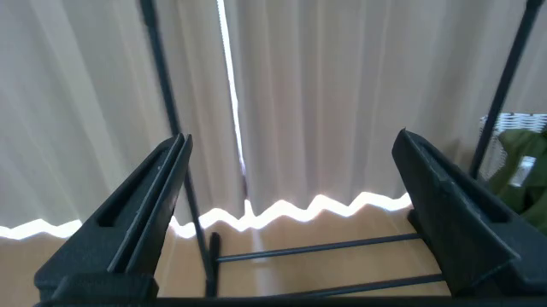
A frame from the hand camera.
Prompt: Please report the distance between the lens and the spot at pixel (x=297, y=265). I need it in metres. Use a full sentence.
Response: The depth of the spot at pixel (x=297, y=265) is 0.943 metres.

Prompt: Range to the spot at pixel (x=292, y=263)? I need it in metres. Use a full sentence.
Response: Relative to the camera, the spot at pixel (x=292, y=263) sits at a depth of 0.953 metres.

Prompt: How far is the spot at pixel (x=292, y=263) located from the spot at pixel (x=297, y=265)? I need it in metres. Use a full sentence.
Response: The actual distance between the spot at pixel (x=292, y=263) and the spot at pixel (x=297, y=265) is close to 0.018 metres.

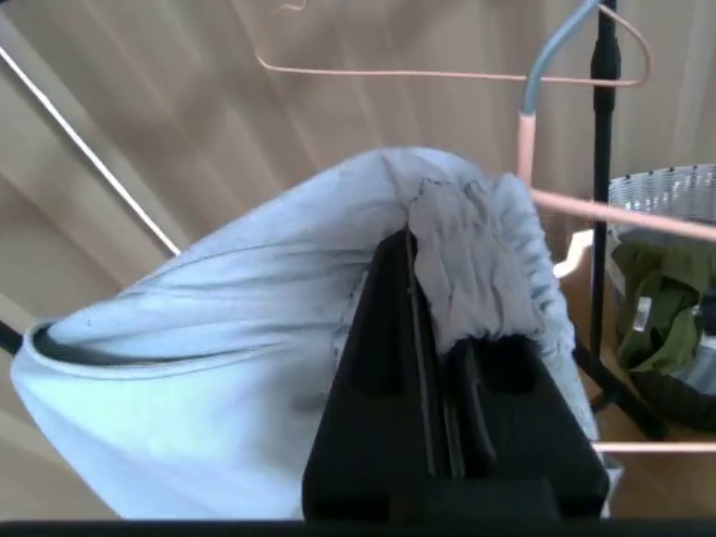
Prompt: Please report the distance between the lens and the spot at pixel (x=155, y=146). I need it in metres. Use a full sentence.
Response: The depth of the spot at pixel (x=155, y=146) is 0.724 metres.

Prompt: Range to the spot at pixel (x=278, y=175)? I need it in metres. Use a full sentence.
Response: Relative to the camera, the spot at pixel (x=278, y=175) sits at a depth of 0.824 metres.

Prompt: How far is the spot at pixel (x=682, y=318) located from the spot at pixel (x=155, y=146)? I need it in metres. Use a full sentence.
Response: The actual distance between the spot at pixel (x=682, y=318) and the spot at pixel (x=155, y=146) is close to 0.823 metres.

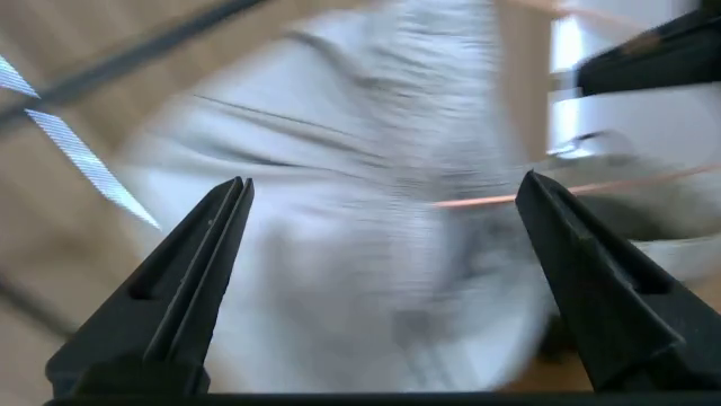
Prompt: Please report the distance between the lens and the spot at pixel (x=29, y=362). I need it in metres. Use a full sentence.
Response: The depth of the spot at pixel (x=29, y=362) is 0.739 metres.

Prompt: Range to the spot at pixel (x=98, y=231)? I need it in metres. Use a full sentence.
Response: Relative to the camera, the spot at pixel (x=98, y=231) sits at a depth of 0.713 metres.

Prompt: How far is the spot at pixel (x=242, y=27) located from the spot at pixel (x=42, y=228)? I need it in metres. Use a full sentence.
Response: The actual distance between the spot at pixel (x=242, y=27) and the spot at pixel (x=42, y=228) is close to 0.524 metres.

